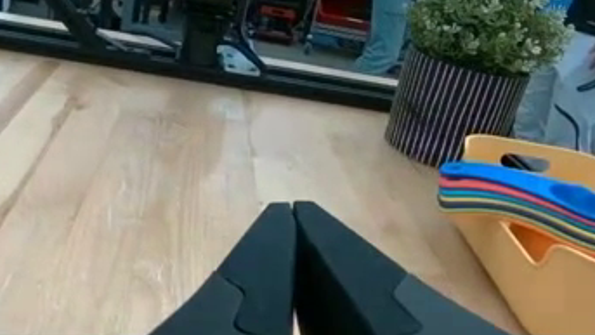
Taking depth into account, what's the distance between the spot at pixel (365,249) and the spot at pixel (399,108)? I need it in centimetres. 58.8 centimetres
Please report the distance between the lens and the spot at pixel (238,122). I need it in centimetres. 63.5 centimetres
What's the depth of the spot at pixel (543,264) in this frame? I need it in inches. 15.0 inches
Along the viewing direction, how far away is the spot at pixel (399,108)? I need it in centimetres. 65.8 centimetres
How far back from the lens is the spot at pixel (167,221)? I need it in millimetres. 422 millimetres
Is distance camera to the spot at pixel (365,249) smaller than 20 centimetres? yep
